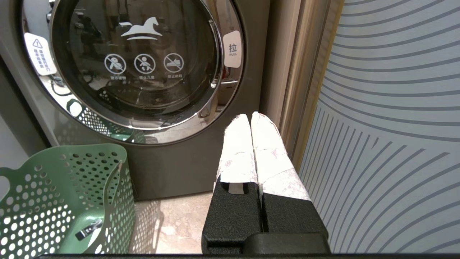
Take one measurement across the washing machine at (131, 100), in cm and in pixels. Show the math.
Actual size ≈ 65.9 cm
Edge pixels: (26, 100), (258, 100)
Apparent size = 258 - 26 = 232 px
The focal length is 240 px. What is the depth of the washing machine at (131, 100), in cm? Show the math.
Distance from the camera = focal length * actual size / apparent size = 240 * 65.9 / 232 = 68.2 cm
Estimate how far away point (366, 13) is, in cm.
25.3
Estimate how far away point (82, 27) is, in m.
0.542
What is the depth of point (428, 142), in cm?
20.5
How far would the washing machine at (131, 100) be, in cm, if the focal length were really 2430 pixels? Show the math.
Distance from the camera = focal length * actual size / apparent size = 2430 * 65.9 / 232 = 690.2 cm
